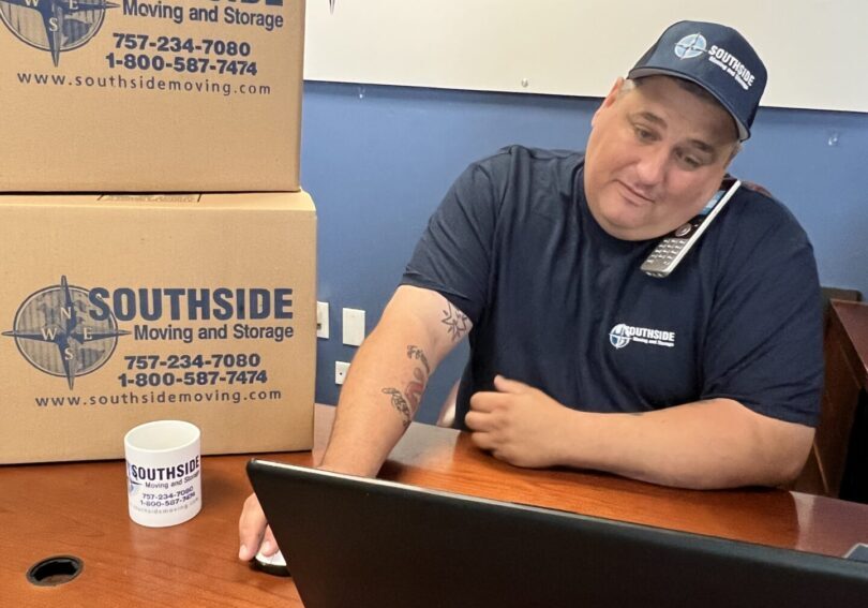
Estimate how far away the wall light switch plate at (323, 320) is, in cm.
249.6
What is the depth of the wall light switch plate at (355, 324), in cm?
246.5
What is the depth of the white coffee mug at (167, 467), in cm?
94.3
